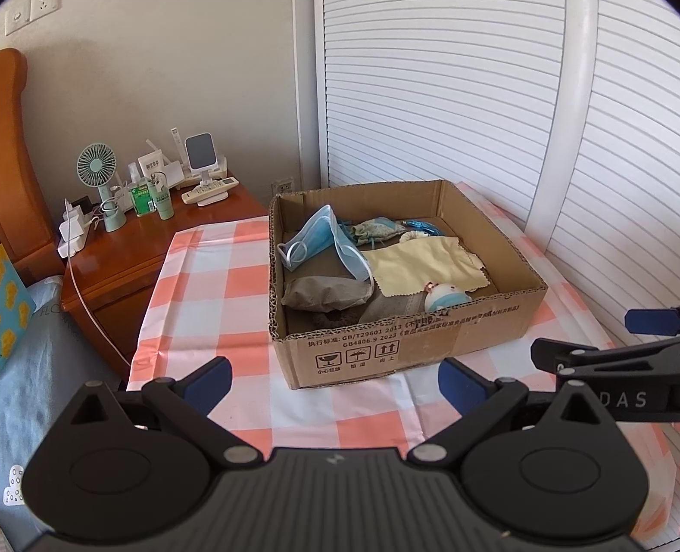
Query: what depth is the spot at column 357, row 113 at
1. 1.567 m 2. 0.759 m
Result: 2. 0.759 m
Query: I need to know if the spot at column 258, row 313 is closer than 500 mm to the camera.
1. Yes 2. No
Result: 1. Yes
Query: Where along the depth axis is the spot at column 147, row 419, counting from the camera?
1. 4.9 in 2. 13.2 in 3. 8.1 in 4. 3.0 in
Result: 4. 3.0 in
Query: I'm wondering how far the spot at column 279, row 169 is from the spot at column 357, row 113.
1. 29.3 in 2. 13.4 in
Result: 2. 13.4 in
